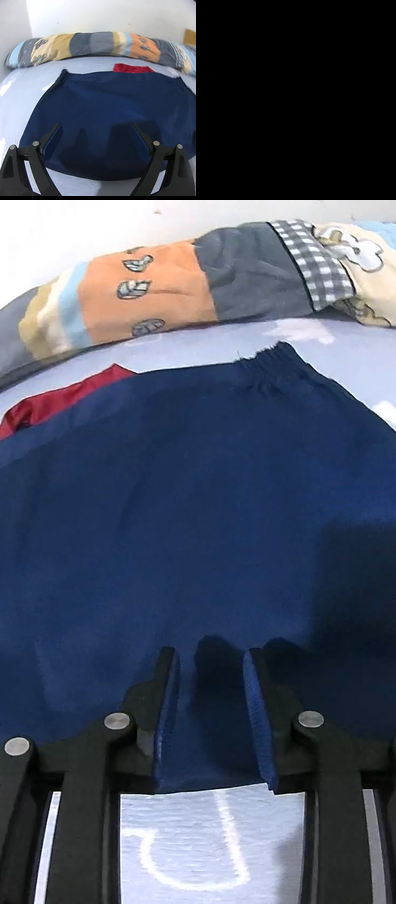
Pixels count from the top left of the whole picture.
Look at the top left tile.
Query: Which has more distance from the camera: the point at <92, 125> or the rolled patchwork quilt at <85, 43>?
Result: the rolled patchwork quilt at <85, 43>
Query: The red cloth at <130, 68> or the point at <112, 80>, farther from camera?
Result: the red cloth at <130, 68>
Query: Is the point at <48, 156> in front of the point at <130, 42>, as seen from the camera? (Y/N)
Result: Y
